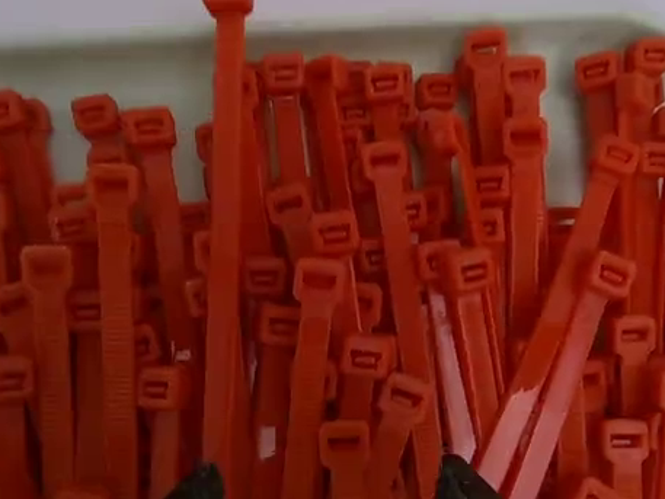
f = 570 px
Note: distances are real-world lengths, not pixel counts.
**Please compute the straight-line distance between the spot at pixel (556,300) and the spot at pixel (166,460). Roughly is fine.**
8 cm.

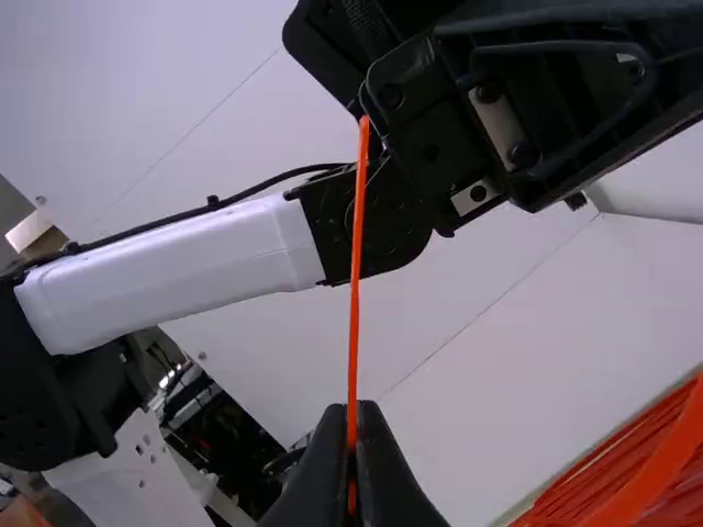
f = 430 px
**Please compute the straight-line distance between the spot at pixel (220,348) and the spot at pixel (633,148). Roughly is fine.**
81 cm.

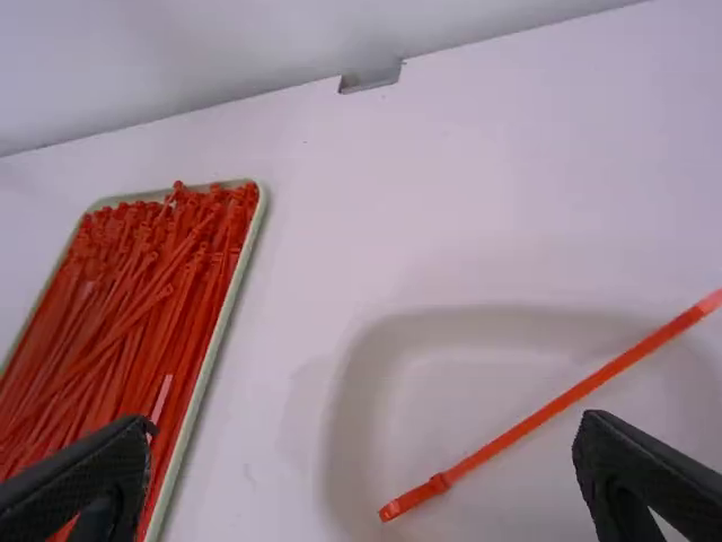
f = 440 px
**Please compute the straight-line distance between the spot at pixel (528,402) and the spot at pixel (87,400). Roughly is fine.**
34 cm.

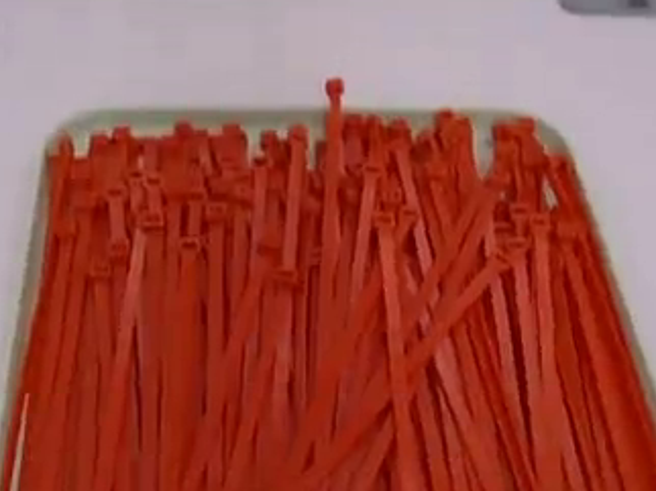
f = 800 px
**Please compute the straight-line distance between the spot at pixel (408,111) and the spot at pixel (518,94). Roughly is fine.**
8 cm.

